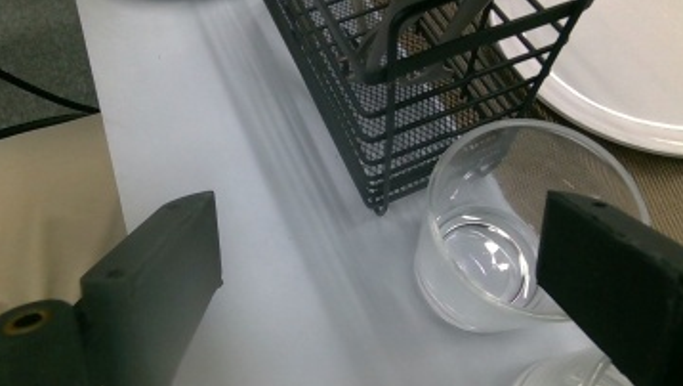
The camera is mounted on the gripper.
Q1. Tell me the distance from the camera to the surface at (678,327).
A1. 6.1 cm

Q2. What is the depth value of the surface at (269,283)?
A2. 21.9 cm

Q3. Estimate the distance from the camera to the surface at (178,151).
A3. 25.6 cm

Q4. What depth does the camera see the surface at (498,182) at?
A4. 23.6 cm

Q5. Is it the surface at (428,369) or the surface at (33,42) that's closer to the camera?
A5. the surface at (428,369)

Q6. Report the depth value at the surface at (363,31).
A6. 28.1 cm

